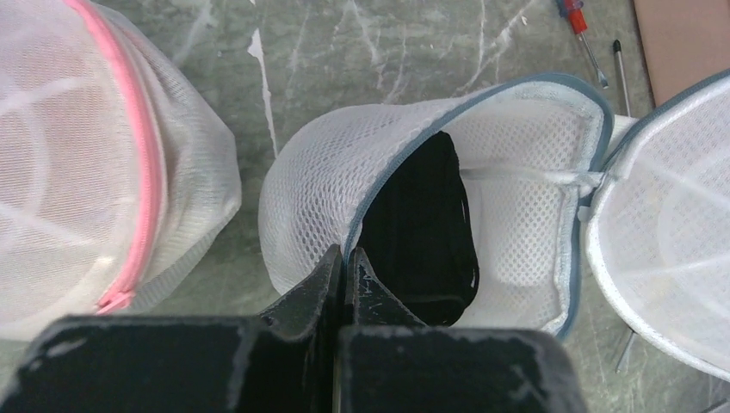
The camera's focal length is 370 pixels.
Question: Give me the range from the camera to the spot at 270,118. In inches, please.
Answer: 10.6 inches

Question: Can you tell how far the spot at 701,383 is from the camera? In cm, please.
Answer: 42.5 centimeters

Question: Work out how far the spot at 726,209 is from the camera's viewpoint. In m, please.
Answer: 0.164 meters

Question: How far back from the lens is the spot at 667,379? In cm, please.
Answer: 40.6 centimeters

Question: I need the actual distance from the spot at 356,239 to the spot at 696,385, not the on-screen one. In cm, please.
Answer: 52.0 centimeters

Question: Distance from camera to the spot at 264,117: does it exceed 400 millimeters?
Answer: no

